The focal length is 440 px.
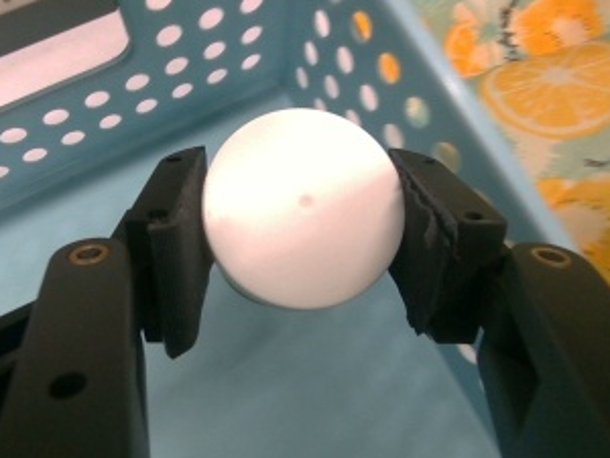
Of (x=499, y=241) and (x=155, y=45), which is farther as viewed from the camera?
(x=155, y=45)

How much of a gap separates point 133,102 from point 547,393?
0.502ft

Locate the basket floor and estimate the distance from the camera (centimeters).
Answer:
(314, 399), 16.8 centimeters

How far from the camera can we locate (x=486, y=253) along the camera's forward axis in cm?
6.6

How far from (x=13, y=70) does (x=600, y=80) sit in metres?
0.201

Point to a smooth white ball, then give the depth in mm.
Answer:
[301, 206], 76 mm

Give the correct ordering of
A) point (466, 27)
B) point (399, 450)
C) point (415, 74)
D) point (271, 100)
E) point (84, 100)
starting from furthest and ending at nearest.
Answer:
point (466, 27), point (271, 100), point (399, 450), point (84, 100), point (415, 74)

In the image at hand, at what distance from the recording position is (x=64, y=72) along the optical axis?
4.98 inches

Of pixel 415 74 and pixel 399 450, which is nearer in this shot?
pixel 415 74

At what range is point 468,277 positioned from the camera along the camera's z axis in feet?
0.221

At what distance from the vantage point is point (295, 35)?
0.163 meters

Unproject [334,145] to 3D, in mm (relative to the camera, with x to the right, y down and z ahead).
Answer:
(5, -15, 82)

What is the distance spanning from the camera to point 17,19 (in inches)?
4.14

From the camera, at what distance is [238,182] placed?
77 millimetres

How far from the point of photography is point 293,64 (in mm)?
176

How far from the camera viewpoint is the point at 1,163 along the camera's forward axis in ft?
0.478

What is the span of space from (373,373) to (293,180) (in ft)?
0.394

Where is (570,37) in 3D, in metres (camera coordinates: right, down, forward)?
(0.127, -0.092, 0.222)
